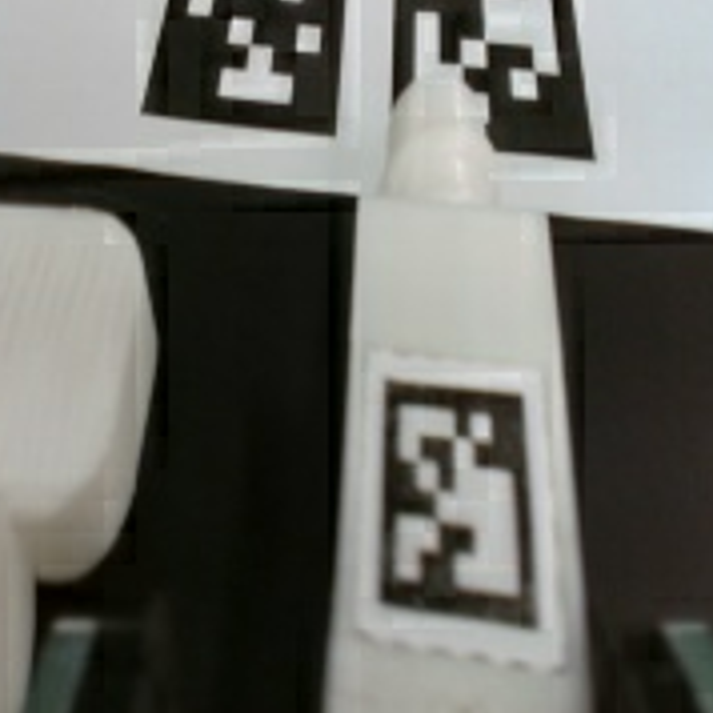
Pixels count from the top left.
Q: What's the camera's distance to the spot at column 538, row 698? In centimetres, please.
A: 7.7 cm.
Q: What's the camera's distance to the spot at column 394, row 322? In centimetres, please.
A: 9.4 cm.
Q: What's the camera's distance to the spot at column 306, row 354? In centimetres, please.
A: 12.8 cm.
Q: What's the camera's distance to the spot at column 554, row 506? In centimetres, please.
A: 8.5 cm.
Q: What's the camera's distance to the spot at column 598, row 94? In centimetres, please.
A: 15.9 cm.
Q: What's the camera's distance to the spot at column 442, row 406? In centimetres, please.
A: 9.0 cm.
